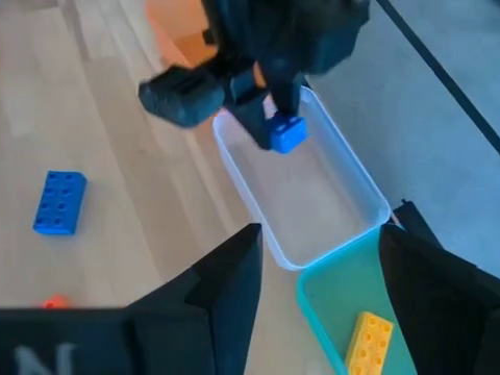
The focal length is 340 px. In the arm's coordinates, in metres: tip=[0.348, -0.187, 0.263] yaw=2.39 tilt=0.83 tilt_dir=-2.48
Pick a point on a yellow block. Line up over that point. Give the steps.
Yellow block: pixel (370, 342)
Where the gripper would land: (250, 320)
Error right in the image ≈ 0.120 m
Error up in the image ≈ -0.021 m
Image right, in the arm's axes = (cos(yaw), sin(yaw)) = (cos(2.39), sin(2.39)) = (-0.731, 0.683)
Image up, in the arm's axes = (-sin(yaw), cos(yaw)) = (-0.683, -0.731)
Move = error right × image right + error up × image up = 0.120 × (-0.731, 0.683) + (-0.021) × (-0.683, -0.731) = (-0.073, 0.097) m
Target = tip + move = (0.348, -0.187) + (-0.073, 0.097) = (0.275, -0.090) m
Length of the move = √((-0.073)² + 0.097²) = 0.121 m
Already lined up (within 0.02 m)? 0.121 ≥ 0.02, so no
